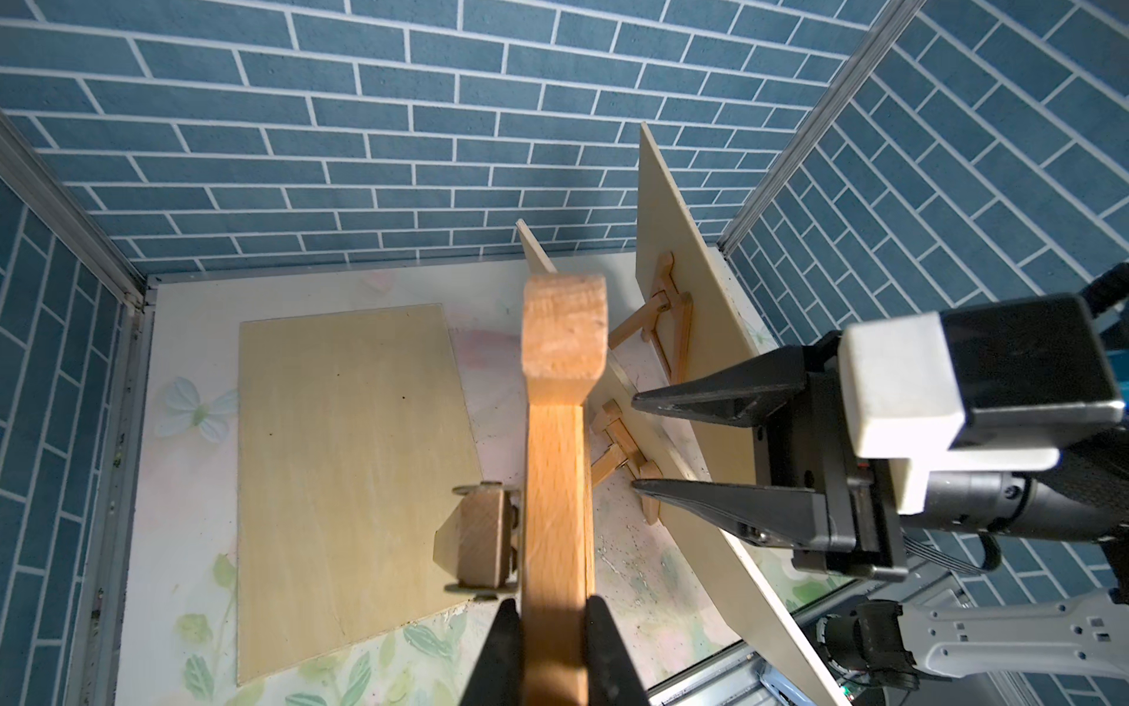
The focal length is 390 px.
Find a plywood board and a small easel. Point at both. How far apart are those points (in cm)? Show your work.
Plywood board: at (358, 454), depth: about 55.2 cm
Small easel: at (672, 302), depth: about 54.6 cm
Gap in the image plane: about 47.8 cm
Depth gap = 55.2 - 54.6 = 0.6 cm
Total distance = sqrt(gap in the image plane^2 + depth gap^2) = sqrt(47.8^2 + 0.6^2) = 47.8 cm
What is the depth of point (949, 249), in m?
0.654
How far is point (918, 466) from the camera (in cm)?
13.3
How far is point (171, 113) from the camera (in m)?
0.472
